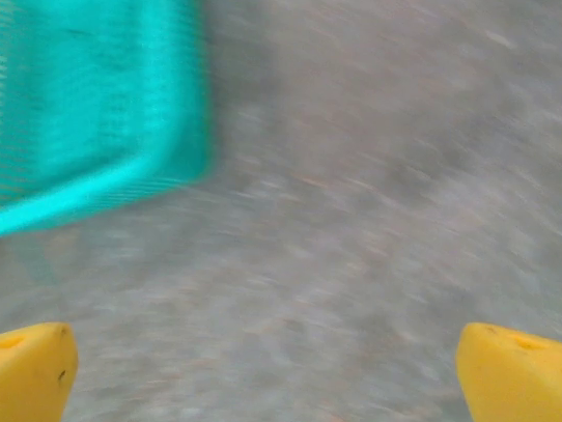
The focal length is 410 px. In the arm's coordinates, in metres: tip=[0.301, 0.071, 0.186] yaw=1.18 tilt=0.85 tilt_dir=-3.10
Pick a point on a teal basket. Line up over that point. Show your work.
Teal basket: pixel (67, 110)
Where the gripper would land: (388, 323)
Gap right in the image ≈ -0.305 m
Gap up in the image ≈ 0.207 m
Image right, in the arm's axes = (cos(yaw), sin(yaw)) = (cos(1.18), sin(1.18)) = (0.381, 0.925)
Image up, in the arm's axes = (-sin(yaw), cos(yaw)) = (-0.925, 0.381)
Move = gap right · image right + gap up · image up = -0.305 · (0.381, 0.925) + 0.207 · (-0.925, 0.381) = (-0.308, -0.203) m
Goal = tip + move = (0.301, 0.071) + (-0.308, -0.203) = (-0.007, -0.132) m
Distance to move = √((-0.308)² + (-0.203)²) = 0.369 m
Already lined up (within 0.02 m)? 0.369 ≥ 0.02, so no
